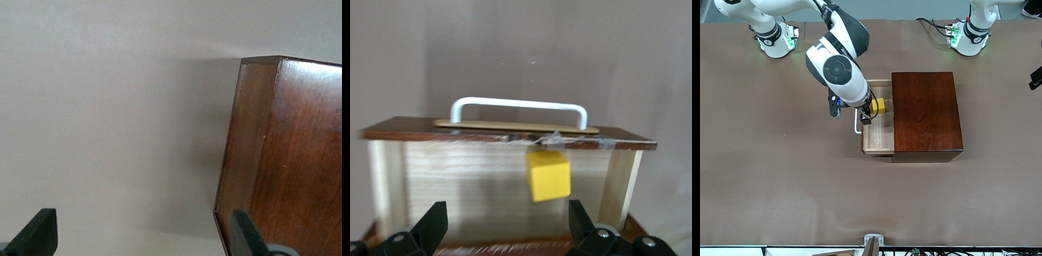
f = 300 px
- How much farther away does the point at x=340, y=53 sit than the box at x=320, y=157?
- 0.178 metres
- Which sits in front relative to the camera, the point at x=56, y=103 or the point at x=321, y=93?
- The point at x=321, y=93
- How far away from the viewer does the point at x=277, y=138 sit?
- 0.422 metres
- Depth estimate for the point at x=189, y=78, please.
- 0.613 metres
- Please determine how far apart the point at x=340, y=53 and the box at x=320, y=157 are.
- 0.295 metres
